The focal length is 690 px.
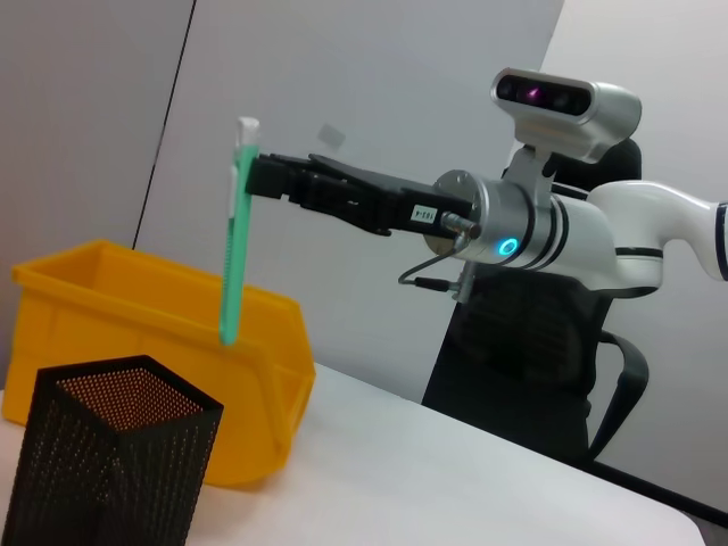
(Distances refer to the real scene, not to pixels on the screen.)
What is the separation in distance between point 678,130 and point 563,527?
198.0 cm

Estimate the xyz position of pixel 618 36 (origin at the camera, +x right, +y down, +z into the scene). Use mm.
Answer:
(838, -763, 2233)

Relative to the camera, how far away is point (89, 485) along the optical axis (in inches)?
13.49

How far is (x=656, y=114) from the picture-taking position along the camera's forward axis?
7.404 feet

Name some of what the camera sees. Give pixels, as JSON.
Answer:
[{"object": "long green stick", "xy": [234, 246]}]

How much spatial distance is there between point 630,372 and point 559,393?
439mm

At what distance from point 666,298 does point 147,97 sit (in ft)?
7.298

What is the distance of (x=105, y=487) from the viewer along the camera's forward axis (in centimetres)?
33.7

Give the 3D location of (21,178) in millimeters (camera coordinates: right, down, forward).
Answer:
(-274, -80, 573)

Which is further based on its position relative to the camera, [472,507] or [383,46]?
[383,46]

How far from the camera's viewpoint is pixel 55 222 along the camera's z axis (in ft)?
2.117

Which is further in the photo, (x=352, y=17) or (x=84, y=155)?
(x=352, y=17)

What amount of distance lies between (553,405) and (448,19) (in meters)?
1.452

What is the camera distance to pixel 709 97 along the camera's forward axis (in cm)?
223.3

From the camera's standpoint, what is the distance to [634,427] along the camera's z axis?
103.80 inches

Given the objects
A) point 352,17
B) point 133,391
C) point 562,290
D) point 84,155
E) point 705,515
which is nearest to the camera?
point 133,391

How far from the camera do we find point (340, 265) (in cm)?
83.4

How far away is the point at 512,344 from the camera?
6.865ft
